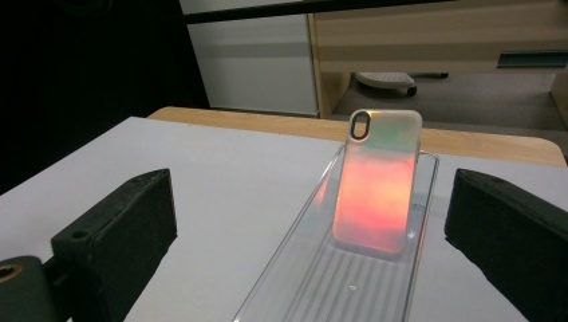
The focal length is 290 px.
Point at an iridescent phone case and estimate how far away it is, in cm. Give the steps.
Location: (377, 181)
Endpoints: (366, 253), (387, 110)
Size in pixels = sqrt((387 - 366)**2 + (253 - 110)**2) = 145 px
Actual size ~ 14.8 cm
Distance from the camera = focal length * actual size / size in pixels = 290 * 14.8 / 145 = 29.6 cm
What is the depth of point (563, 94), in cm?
142.0
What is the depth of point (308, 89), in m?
1.593
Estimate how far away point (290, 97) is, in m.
1.681
